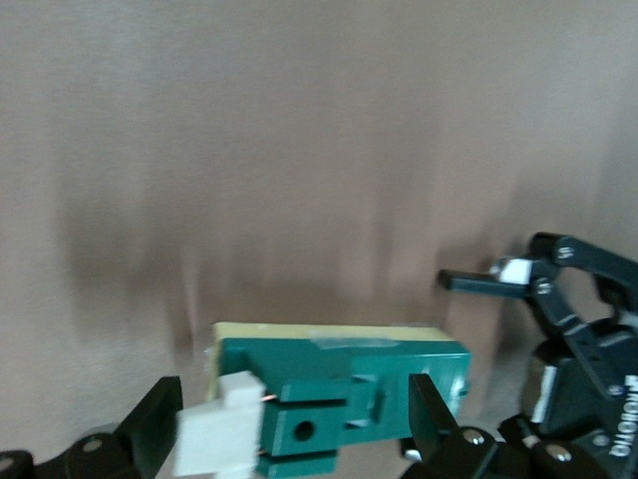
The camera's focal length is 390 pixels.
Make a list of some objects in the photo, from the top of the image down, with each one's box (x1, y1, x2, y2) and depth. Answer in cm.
white plastic connector: [490, 257, 531, 285], 18.7 cm
white plastic connector: [173, 371, 265, 479], 12.5 cm

